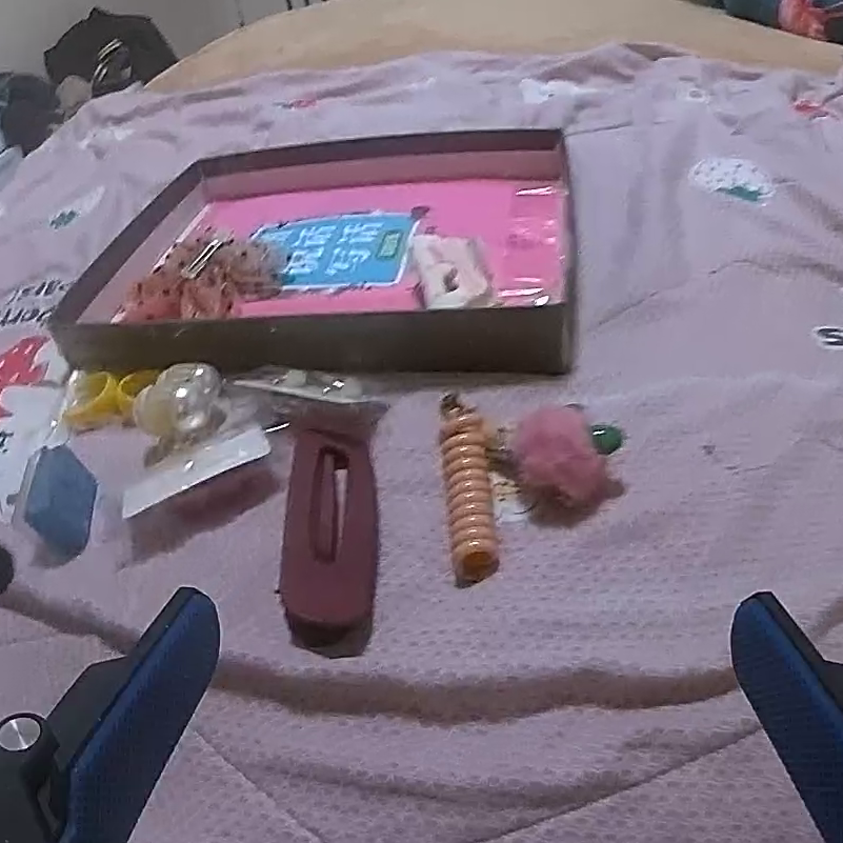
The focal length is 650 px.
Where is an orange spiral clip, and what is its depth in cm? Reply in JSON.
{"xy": [472, 524], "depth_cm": 22.9}
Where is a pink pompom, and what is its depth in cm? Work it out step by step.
Position in the image: (554, 453)
Edge pixels: (540, 408), (573, 507)
Span in the image = √((573 − 540)² + (507 − 408)²) = 104 px
Physical span ≈ 3.9 cm
Depth = focal length × physical span ÷ span in the image = 650 × 3.9 ÷ 104 = 24.4 cm
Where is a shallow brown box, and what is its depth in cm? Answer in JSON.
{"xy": [466, 339], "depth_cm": 29.6}
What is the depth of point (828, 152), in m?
0.442
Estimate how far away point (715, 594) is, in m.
0.202
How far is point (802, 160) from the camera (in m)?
0.429
